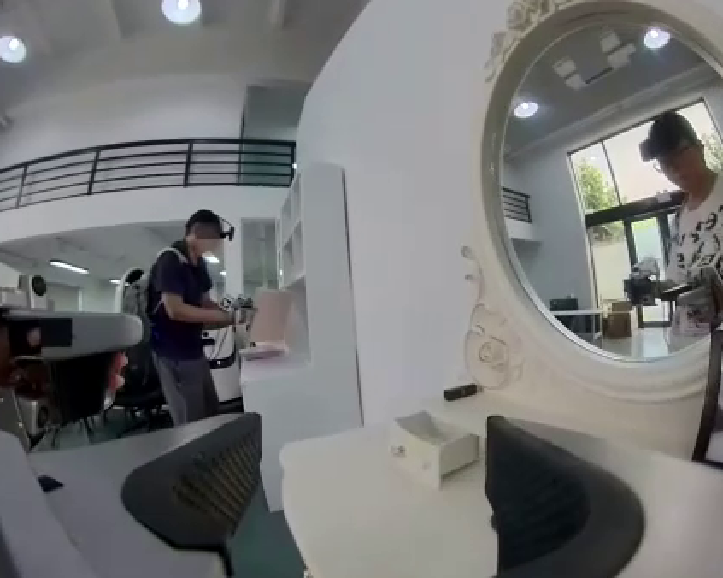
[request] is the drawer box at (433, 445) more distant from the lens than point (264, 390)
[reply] no
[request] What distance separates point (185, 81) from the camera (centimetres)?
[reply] 288.0 cm
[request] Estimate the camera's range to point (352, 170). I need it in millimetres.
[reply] 1287 mm
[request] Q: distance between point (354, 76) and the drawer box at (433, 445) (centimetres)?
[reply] 165.8 cm
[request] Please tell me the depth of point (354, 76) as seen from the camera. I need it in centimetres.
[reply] 119.5 cm
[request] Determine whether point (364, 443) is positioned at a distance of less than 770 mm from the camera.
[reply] yes
